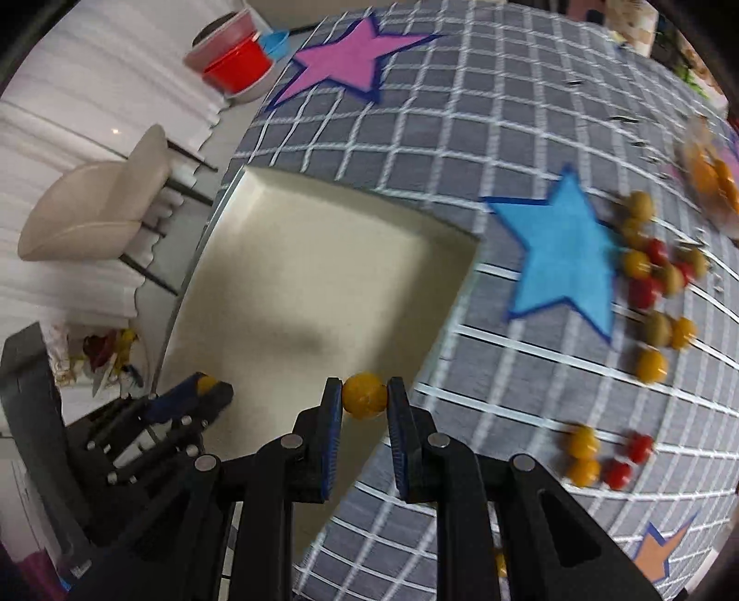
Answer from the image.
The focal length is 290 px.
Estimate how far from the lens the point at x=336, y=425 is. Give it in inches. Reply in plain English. The camera is separated from the point at x=336, y=425 by 3.6 inches.
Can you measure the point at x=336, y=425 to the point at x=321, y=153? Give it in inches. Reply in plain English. Straight-line distance, the point at x=336, y=425 to the point at x=321, y=153: 9.1 inches.
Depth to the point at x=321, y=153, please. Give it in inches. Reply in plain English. From the lens, the point at x=321, y=153 is about 8.9 inches away.
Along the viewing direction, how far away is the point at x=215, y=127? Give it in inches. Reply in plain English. The z-distance from the camera to the point at x=215, y=127 is 47.0 inches.
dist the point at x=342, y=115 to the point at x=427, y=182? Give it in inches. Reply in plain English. The direct distance between the point at x=342, y=115 and the point at x=427, y=182 works out to 4.8 inches.
